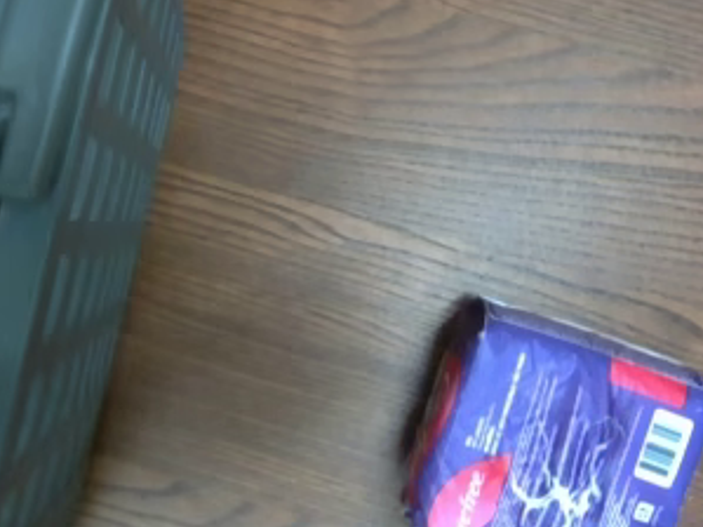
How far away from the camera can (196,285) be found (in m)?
0.411

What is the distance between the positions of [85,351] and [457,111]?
233 mm

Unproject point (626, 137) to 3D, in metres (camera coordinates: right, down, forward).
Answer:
(0.147, -0.068, 0.419)

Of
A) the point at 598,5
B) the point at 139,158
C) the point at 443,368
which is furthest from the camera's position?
the point at 598,5

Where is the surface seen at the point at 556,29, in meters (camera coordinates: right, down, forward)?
(0.110, -0.127, 0.417)

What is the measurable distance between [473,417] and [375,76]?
0.609ft

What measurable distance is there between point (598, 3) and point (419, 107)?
4.41 inches

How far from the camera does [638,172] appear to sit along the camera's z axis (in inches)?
16.50

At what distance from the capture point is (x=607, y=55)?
0.418m

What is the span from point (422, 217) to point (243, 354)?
0.397 feet

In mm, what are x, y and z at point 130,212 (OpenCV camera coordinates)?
(-96, -22, 324)

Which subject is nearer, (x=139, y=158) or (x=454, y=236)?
(x=139, y=158)

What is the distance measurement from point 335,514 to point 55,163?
1.058 feet

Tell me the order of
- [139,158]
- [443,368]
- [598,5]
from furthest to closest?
1. [598,5]
2. [443,368]
3. [139,158]

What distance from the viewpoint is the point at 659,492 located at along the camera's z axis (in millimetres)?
364

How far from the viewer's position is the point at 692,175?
0.420m

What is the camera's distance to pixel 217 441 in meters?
0.412

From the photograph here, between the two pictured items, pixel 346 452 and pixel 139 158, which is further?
pixel 346 452

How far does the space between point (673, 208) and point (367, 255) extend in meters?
0.165

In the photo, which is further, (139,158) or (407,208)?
(407,208)

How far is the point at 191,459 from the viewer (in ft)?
1.351

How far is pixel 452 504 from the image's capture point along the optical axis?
36.0cm

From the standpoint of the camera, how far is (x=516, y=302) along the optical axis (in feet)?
1.368
